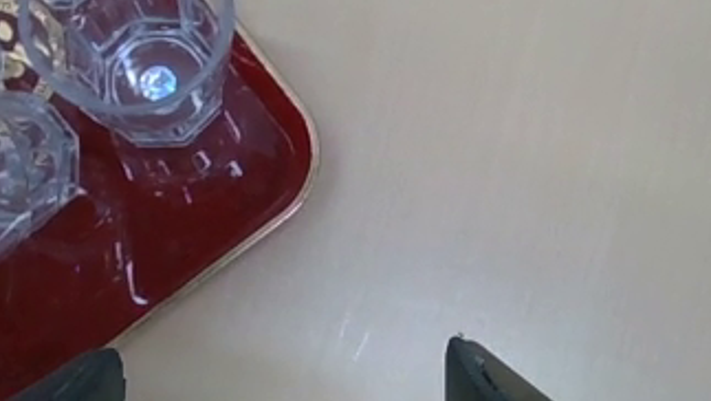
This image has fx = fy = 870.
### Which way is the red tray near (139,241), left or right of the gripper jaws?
left

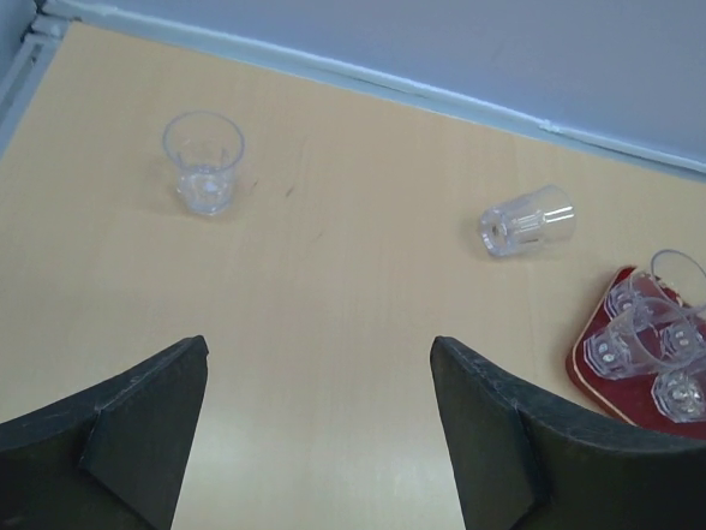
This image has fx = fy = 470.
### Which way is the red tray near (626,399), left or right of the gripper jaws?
right

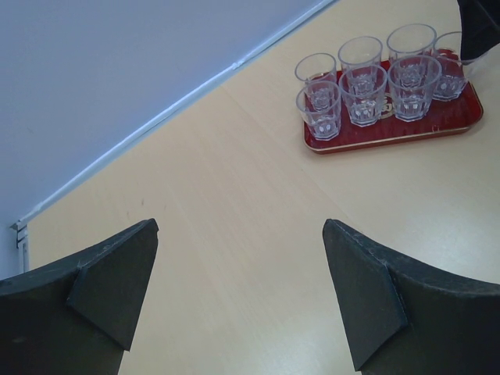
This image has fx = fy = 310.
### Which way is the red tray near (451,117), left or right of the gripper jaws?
right

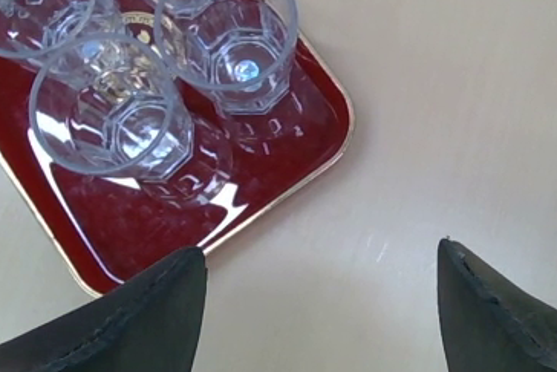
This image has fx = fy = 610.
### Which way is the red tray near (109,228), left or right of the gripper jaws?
left

